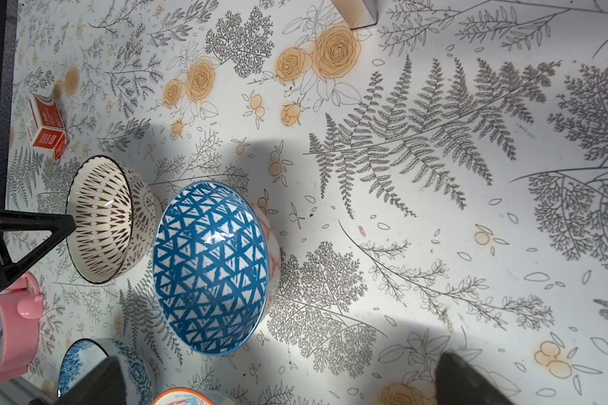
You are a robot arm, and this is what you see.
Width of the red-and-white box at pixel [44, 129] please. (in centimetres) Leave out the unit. 5.2
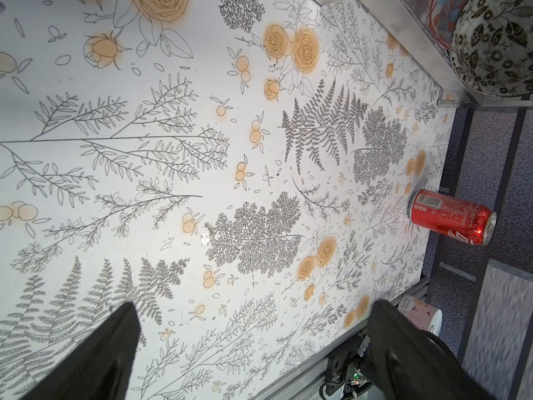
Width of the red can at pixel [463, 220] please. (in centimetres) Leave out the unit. 6.1
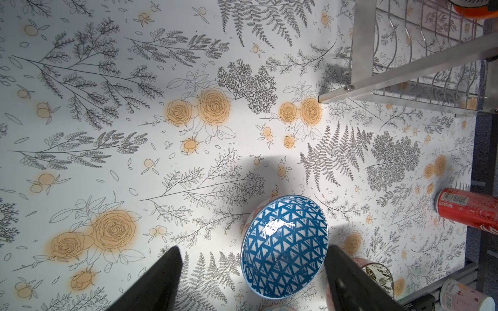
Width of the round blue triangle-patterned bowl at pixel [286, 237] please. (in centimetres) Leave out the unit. 10.3
